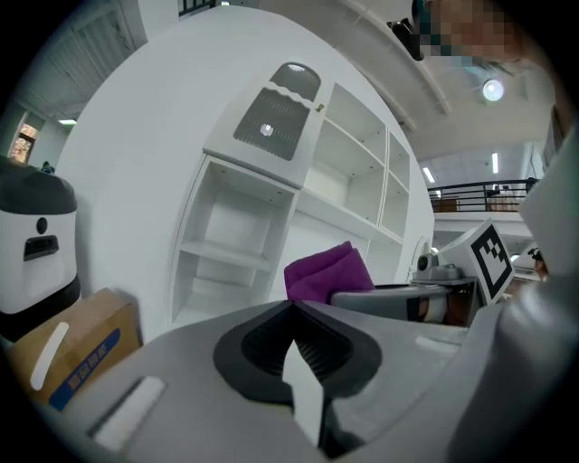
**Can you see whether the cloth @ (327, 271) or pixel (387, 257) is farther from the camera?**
pixel (387, 257)

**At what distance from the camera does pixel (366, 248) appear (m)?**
0.879

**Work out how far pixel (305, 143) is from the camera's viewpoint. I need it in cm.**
38.4

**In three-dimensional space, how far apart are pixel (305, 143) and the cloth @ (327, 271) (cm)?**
41.3

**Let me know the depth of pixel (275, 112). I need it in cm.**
34.5

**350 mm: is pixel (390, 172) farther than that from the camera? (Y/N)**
Y

